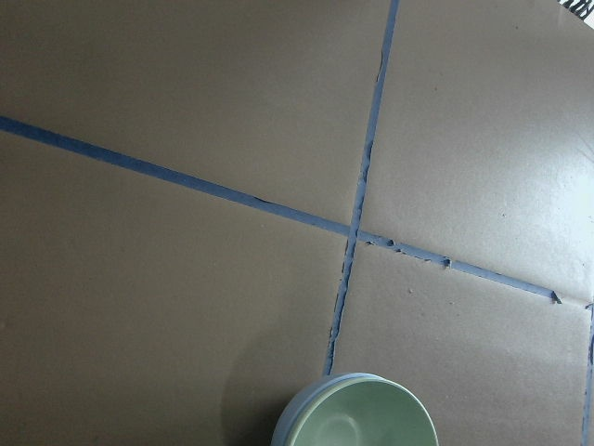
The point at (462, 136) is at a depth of fifty centimetres.
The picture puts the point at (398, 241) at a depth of forty-five centimetres.
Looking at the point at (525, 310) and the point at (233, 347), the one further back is the point at (525, 310).
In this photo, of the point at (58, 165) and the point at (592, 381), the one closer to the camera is the point at (58, 165).
